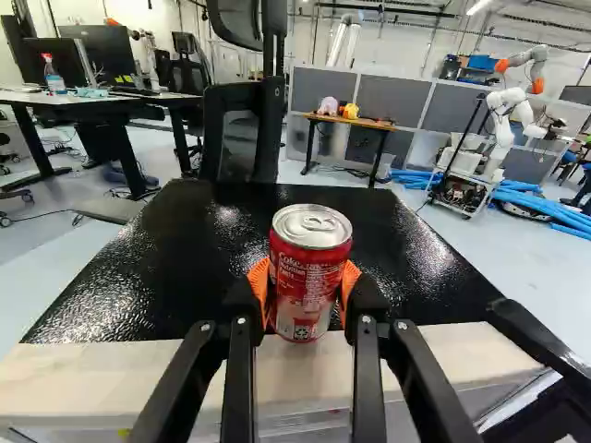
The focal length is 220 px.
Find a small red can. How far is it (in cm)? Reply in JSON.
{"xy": [310, 239], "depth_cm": 13.3}
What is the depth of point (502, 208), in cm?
264.3
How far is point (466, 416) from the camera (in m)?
0.08
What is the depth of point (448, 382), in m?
0.09
